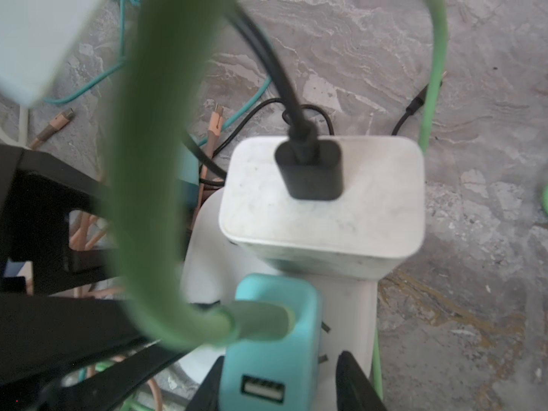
**Question:** In the photo, does the teal plug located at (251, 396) lie right or left of the white adapter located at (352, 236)? Format: JSON
**Answer:** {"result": "left"}

**Question:** To head to the white adapter, should the teal plug move down or up in the image? Format: JSON
**Answer:** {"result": "up"}

